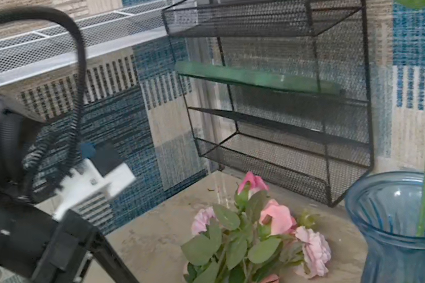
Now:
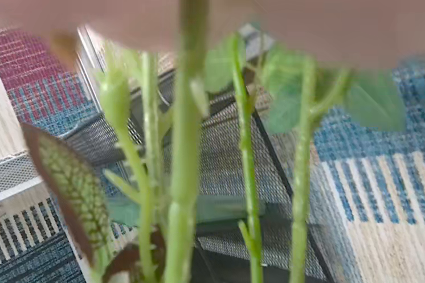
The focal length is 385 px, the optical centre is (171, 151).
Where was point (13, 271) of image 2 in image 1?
[102, 109]
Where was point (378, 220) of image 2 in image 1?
[420, 108]
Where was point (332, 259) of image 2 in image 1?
[374, 130]
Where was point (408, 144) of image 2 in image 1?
out of view
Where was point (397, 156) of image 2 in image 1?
out of view
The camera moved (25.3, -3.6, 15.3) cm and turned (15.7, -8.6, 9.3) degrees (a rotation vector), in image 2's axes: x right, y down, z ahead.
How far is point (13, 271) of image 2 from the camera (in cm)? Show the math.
Match in image 1: (102, 109)
Lens distortion: small, but non-square pixels can throw off triangulation
Depth by eye ≈ 65.7 cm
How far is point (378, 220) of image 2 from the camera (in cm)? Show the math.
Match in image 1: (420, 108)
Lens distortion: small, but non-square pixels can throw off triangulation
Depth by eye ≈ 35.7 cm
